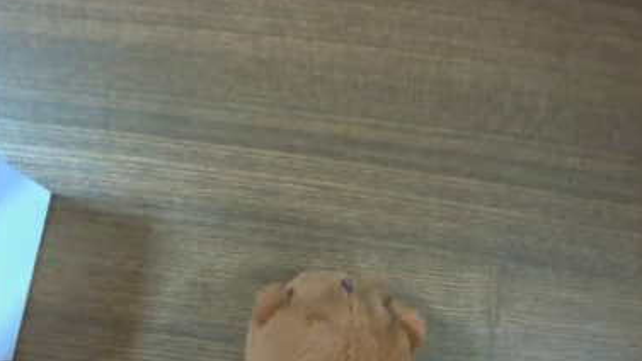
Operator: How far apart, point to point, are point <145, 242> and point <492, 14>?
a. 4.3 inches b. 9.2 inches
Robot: b
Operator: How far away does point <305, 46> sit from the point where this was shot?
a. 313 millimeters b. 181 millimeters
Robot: a
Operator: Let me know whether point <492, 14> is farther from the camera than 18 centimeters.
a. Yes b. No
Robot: a
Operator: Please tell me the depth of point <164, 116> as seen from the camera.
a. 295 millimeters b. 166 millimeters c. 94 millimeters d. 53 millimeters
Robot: a
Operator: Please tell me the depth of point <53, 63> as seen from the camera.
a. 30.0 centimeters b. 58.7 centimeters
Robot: a
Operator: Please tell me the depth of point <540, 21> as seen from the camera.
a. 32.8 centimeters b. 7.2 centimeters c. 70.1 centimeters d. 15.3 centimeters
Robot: a
